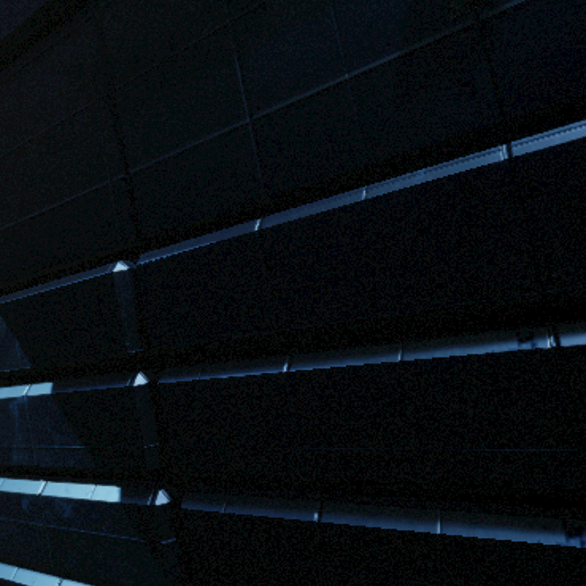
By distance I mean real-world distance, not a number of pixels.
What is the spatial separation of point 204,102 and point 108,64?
1263 mm

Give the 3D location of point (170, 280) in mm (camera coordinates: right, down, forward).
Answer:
(-940, -103, 3754)

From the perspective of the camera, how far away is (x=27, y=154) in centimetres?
475

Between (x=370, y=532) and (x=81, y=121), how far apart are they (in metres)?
3.97

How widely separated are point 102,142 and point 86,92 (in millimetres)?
506

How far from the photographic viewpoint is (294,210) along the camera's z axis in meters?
3.29

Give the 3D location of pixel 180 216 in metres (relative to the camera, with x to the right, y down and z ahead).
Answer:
(-0.91, -0.61, 3.92)

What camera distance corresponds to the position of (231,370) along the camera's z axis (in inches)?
143

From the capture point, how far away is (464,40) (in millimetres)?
2867

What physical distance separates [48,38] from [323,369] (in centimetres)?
403

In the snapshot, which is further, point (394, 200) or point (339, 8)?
point (339, 8)

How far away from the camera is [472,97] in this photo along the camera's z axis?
289cm

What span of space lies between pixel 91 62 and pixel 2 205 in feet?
6.28

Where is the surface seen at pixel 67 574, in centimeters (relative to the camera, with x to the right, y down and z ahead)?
(-224, 274, 495)

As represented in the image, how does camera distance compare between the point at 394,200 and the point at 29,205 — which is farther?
the point at 29,205

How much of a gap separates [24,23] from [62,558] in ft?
16.5

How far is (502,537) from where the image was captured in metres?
2.89

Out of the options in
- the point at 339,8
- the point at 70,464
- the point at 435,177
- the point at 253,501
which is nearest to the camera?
the point at 435,177

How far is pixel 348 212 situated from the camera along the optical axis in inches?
120

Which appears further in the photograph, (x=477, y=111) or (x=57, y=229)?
(x=57, y=229)

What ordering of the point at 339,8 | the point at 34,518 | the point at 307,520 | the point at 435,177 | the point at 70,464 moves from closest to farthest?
1. the point at 435,177
2. the point at 339,8
3. the point at 307,520
4. the point at 70,464
5. the point at 34,518

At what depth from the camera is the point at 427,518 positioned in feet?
10.2

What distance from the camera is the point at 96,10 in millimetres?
4201
